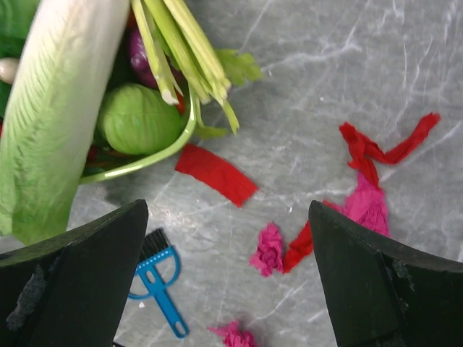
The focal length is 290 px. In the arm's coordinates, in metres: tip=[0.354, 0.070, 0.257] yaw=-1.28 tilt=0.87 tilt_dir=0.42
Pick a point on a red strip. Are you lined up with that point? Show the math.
Red strip: pixel (215, 173)
Going straight down, the gripper lands at: (261, 183)
Error right in the picture ~ -0.064 m
Error up in the picture ~ 0.013 m
Picture right, in the arm's axes = (cos(yaw), sin(yaw)) = (cos(-1.28), sin(-1.28)) = (0.287, -0.958)
Picture up, in the arm's axes = (-sin(yaw), cos(yaw)) = (0.958, 0.287)
Move = error right * picture right + error up * picture up = -0.064 * (0.287, -0.958) + 0.013 * (0.958, 0.287) = (-0.006, 0.065) m
Target = tip + move = (0.354, 0.070) + (-0.006, 0.065) = (0.348, 0.135) m
Length of the move = sqrt((-0.006)**2 + 0.065**2) = 0.065 m
Lined up (within 0.02 m)? 0.065 >= 0.02, so no
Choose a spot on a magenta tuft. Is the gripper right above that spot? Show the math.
Magenta tuft: pixel (268, 249)
Going straight down, the gripper lands at: (261, 183)
Error right in the picture ~ 0.011 m
Error up in the picture ~ -0.086 m
Picture right, in the arm's axes = (cos(yaw), sin(yaw)) = (cos(-1.28), sin(-1.28)) = (0.287, -0.958)
Picture up, in the arm's axes = (-sin(yaw), cos(yaw)) = (0.958, 0.287)
Move = error right * picture right + error up * picture up = 0.011 * (0.287, -0.958) + (-0.086) * (0.958, 0.287) = (-0.079, -0.035) m
Target = tip + move = (0.354, 0.070) + (-0.079, -0.035) = (0.275, 0.035) m
Length of the move = sqrt((-0.079)**2 + (-0.035)**2) = 0.086 m
Lined up (within 0.02 m)? 0.086 >= 0.02, so no
